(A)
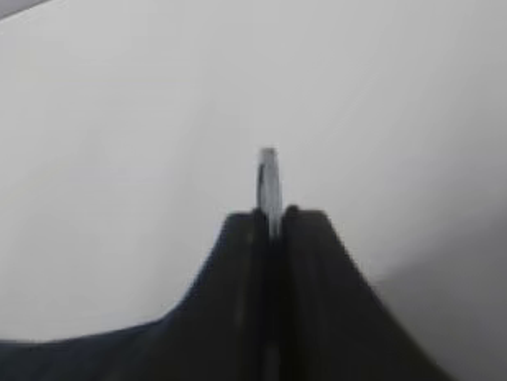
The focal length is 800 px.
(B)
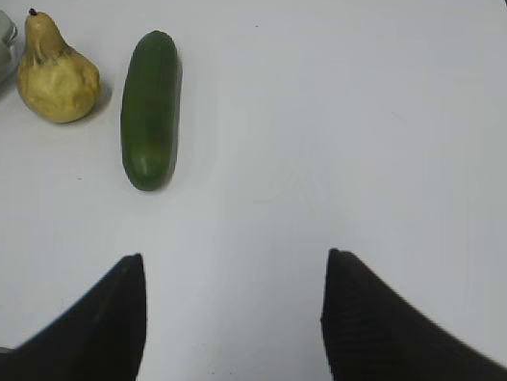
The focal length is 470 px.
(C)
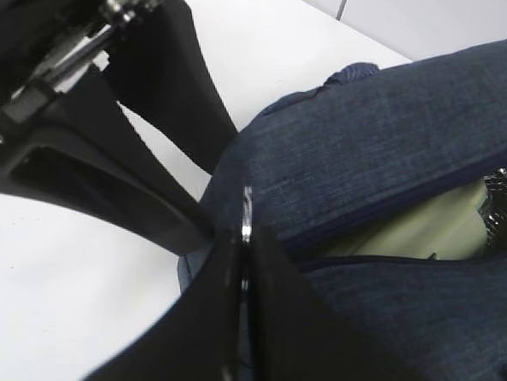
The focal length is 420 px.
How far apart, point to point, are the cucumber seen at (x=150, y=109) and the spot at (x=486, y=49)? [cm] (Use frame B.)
roughly 35.4 cm
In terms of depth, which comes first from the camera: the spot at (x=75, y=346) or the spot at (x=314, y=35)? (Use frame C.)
The spot at (x=75, y=346) is the nearer one.
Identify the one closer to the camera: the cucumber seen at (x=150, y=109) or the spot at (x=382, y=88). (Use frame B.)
Should be the cucumber seen at (x=150, y=109).
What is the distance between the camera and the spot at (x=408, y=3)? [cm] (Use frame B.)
54.2 cm, roughly.
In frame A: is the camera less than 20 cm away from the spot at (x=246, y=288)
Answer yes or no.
Yes
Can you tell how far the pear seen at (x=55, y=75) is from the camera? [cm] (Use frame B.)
Estimated at 38.1 cm.
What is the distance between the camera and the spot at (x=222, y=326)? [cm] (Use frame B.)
It's about 32.6 cm away.
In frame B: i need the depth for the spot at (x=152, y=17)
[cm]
51.7 cm or so.
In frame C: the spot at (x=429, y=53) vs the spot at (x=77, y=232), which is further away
The spot at (x=429, y=53) is the farther one.
